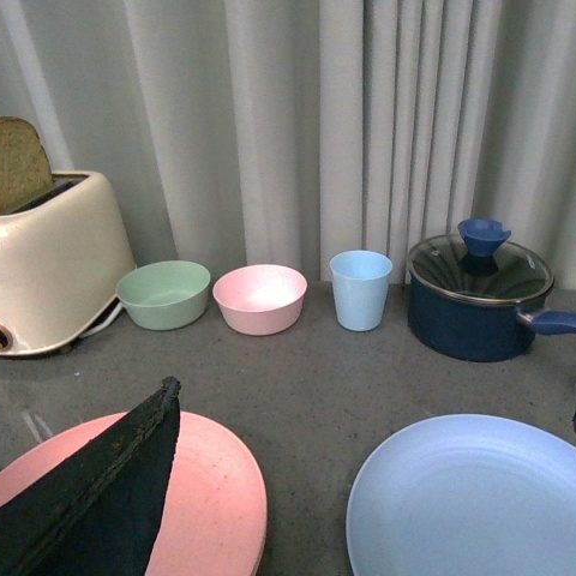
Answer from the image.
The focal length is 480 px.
claw alignment to the pink plate seen at column 215, row 513: Left 0.099 metres, then down 0.256 metres.
gripper translation to the light blue plate seen at column 473, row 495: Right 0.105 metres, then down 0.265 metres, then forward 0.177 metres.
approach-axis distance from the jaw tips to the pink plate seen at column 215, row 513: 0.154 metres.
